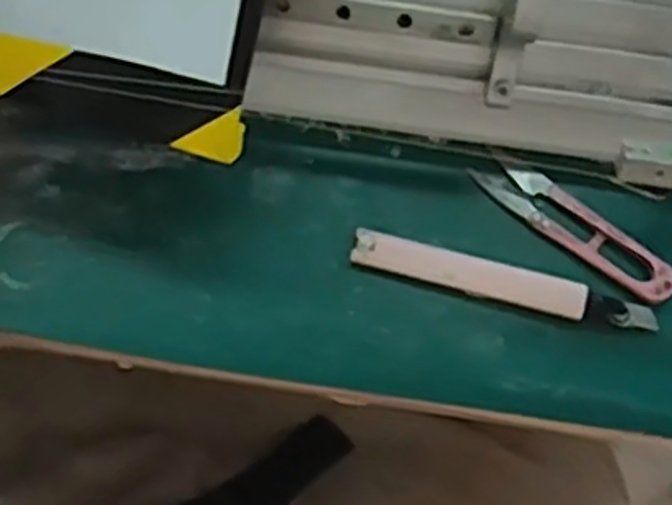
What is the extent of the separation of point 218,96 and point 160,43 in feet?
0.095

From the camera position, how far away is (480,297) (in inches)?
16.07

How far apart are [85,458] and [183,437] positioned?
0.197ft

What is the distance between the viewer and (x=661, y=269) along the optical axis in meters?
0.408

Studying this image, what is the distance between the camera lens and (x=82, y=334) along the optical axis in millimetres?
406

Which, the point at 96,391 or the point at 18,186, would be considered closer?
the point at 18,186

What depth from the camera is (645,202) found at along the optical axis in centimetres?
41.8

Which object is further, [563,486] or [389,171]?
[563,486]

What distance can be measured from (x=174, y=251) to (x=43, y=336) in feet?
0.226

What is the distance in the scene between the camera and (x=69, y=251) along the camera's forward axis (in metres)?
0.410

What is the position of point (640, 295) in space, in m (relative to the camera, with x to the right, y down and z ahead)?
(0.133, 0.019, 0.406)

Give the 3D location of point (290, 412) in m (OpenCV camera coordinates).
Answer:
(-0.029, 0.103, 0.590)

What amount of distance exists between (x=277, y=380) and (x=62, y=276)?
0.107 metres

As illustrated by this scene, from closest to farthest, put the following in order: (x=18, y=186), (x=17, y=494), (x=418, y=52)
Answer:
(x=418, y=52) → (x=18, y=186) → (x=17, y=494)

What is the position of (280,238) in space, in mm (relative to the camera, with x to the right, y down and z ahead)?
(-25, -6, 416)

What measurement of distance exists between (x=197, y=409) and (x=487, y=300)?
0.234m

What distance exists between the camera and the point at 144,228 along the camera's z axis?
1.369 feet

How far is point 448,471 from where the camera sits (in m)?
0.541

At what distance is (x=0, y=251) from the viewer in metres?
0.407

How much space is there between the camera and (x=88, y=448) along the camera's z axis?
532 mm

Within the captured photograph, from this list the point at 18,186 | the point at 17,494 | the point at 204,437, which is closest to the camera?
the point at 18,186

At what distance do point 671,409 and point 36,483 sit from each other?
34.0 cm

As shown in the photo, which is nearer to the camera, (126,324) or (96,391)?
(126,324)
